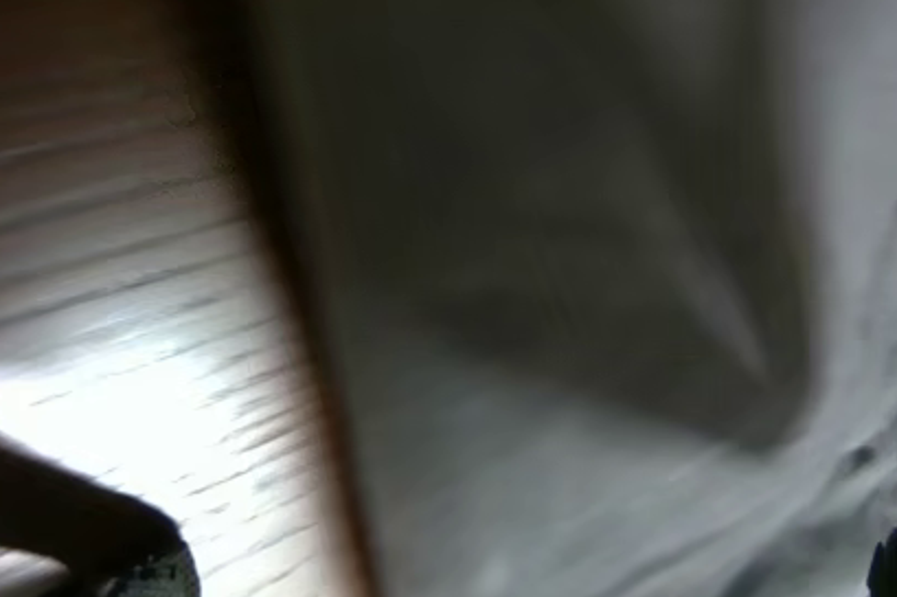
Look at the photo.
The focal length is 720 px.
What is the vertical displacement of the grey cloth at column 520, row 104 from the gripper axis in the tool frame? (Unit: inches) A rough figure will do. Answer in JSON. Count up as positive.
Answer: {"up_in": 2}
With 0.4 inches more along my pointing direction, would I still be short of the grey cloth at column 520, row 104? Answer in JSON.
Answer: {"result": true}
